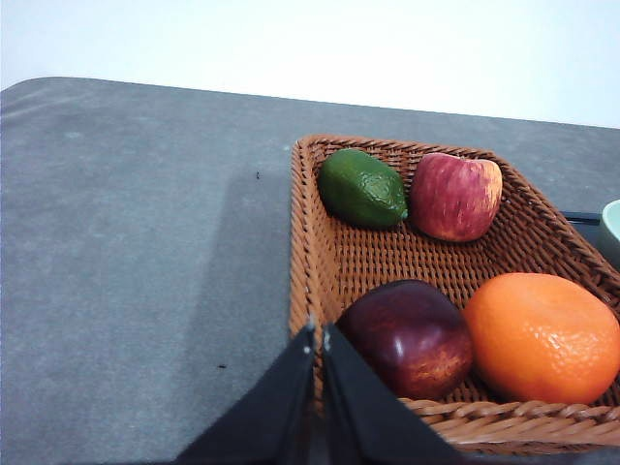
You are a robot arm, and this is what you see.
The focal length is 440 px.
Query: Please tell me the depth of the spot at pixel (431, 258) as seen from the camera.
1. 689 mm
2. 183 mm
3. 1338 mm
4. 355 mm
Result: 4
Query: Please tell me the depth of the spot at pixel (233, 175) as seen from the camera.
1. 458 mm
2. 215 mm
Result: 1
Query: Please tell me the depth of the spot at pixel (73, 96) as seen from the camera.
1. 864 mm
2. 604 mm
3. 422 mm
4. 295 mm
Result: 2
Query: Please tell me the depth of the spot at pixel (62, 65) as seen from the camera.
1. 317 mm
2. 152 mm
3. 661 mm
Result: 3
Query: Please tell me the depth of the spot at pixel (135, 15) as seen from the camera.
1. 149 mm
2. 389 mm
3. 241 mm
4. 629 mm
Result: 4
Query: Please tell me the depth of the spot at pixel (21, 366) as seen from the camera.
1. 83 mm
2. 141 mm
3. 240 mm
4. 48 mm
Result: 3
